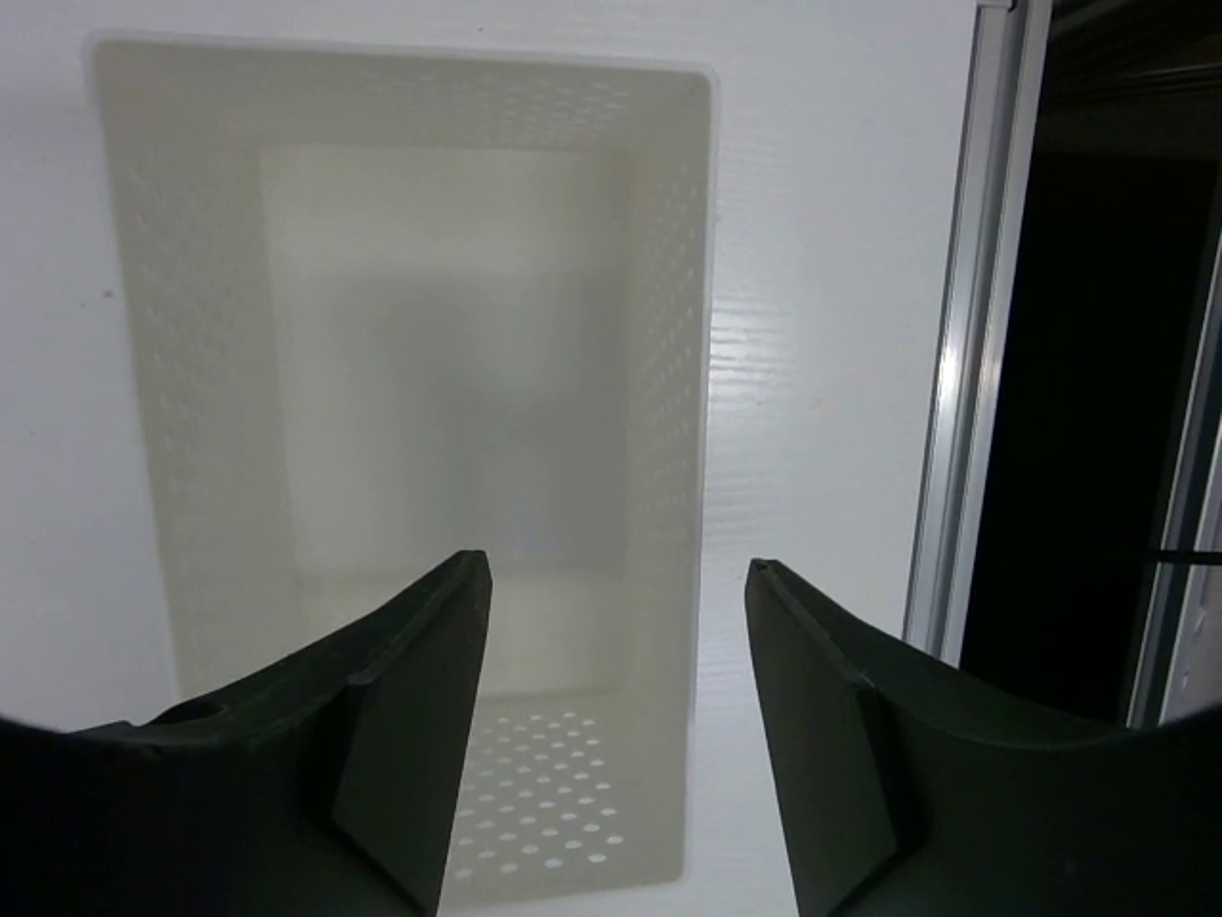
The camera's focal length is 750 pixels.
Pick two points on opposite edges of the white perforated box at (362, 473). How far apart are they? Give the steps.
Actual span ~ 12.8 cm
Edge pixels: (149, 469), (699, 480)
Apparent span = sqrt((699 - 149)**2 + (480 - 469)**2) = 550 px
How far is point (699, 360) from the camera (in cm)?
19.2
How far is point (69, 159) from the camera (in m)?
0.22
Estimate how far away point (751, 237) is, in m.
0.26
